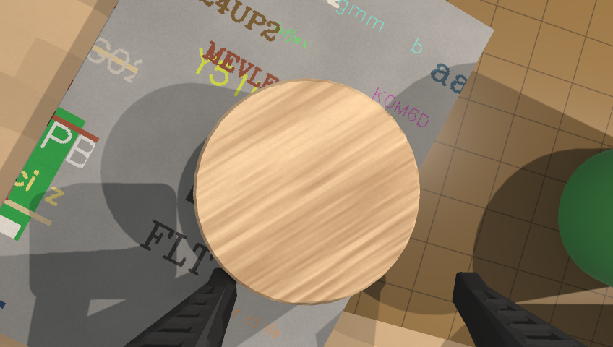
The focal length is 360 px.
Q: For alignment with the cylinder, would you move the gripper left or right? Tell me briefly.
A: left
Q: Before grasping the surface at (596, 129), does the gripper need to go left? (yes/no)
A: No.
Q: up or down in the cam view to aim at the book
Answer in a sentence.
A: Go up.
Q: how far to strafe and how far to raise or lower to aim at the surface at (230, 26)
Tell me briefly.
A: Roughly 1.6 inches left and 3.0 inches up.
